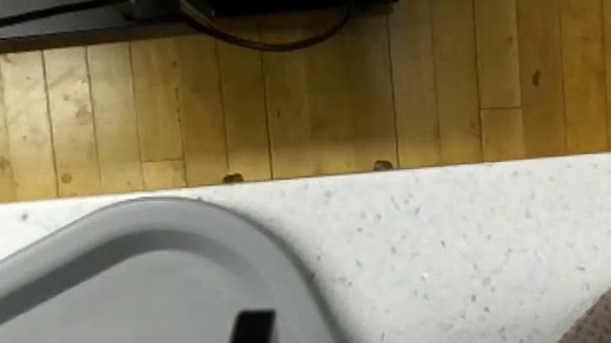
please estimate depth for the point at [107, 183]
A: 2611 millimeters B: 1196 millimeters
B
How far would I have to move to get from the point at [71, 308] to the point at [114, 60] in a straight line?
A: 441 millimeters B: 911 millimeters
B
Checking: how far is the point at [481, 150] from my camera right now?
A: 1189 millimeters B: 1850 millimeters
A
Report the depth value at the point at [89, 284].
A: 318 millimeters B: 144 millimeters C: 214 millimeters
A
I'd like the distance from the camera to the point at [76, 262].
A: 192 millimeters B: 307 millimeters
B
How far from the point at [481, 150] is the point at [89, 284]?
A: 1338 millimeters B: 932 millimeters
B
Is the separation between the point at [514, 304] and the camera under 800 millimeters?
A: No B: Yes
B
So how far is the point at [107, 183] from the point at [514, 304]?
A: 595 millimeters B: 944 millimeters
B
